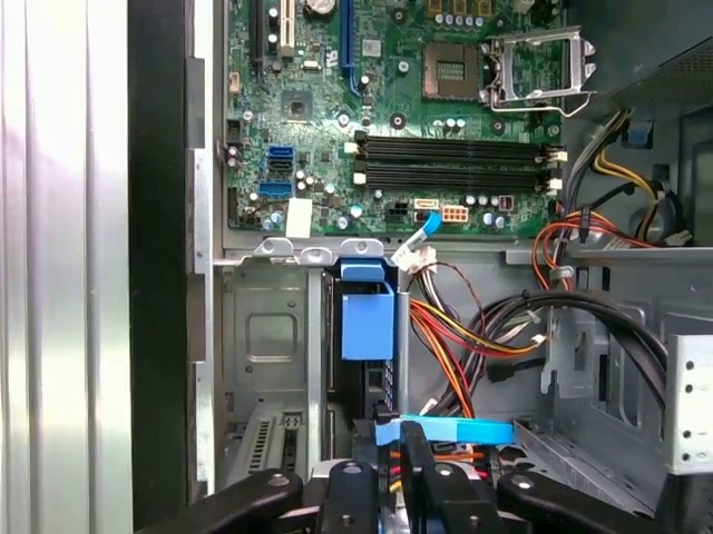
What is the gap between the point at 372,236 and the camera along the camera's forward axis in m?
0.320

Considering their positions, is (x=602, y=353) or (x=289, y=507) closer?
(x=289, y=507)

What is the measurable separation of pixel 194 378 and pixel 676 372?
0.198 m

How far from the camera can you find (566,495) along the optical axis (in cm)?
10.0

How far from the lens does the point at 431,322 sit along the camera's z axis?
0.269 meters

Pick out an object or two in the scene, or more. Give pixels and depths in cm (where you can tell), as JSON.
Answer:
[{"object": "disk", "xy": [367, 325], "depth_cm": 17.6}, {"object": "flat blue cable", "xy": [446, 427]}]

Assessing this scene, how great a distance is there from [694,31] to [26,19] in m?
0.410

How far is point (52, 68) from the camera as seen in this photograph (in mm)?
303

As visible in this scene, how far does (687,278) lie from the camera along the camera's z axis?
221 millimetres

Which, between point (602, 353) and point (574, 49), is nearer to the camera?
point (574, 49)

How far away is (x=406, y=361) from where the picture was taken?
18.9 cm

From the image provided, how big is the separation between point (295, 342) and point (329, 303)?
0.156m

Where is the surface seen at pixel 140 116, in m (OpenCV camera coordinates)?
(-0.072, -0.054, 0.148)

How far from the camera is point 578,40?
0.303 meters

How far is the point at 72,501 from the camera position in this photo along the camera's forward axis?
1.044 feet

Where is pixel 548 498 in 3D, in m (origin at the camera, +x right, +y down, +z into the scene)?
(0.044, 0.051, 0.099)

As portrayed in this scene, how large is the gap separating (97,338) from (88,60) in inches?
7.73

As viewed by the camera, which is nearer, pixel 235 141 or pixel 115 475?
pixel 235 141
